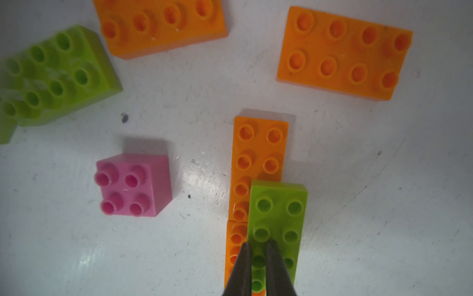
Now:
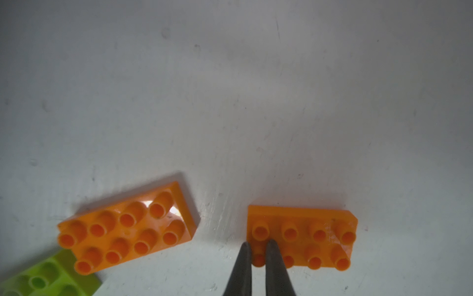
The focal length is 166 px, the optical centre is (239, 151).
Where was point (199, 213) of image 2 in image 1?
[241, 13]
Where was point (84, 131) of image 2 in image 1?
out of view
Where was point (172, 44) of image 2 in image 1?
out of view
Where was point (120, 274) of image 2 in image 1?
[146, 80]
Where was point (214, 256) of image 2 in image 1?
[247, 76]
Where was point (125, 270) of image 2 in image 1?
[152, 76]
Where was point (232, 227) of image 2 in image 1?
[273, 39]
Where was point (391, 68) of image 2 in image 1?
out of view
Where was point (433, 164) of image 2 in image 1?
out of view
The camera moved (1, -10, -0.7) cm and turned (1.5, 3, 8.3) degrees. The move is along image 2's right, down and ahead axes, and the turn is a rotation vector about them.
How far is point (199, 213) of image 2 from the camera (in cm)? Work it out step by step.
Match in image 1: (241, 13)
Lens distortion: small, but non-square pixels can throw off triangulation
Depth by eye: about 9.8 cm
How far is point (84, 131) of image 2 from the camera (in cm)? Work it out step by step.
Match in image 1: out of view, so can't triangulate
Depth by eye: about 8.6 cm
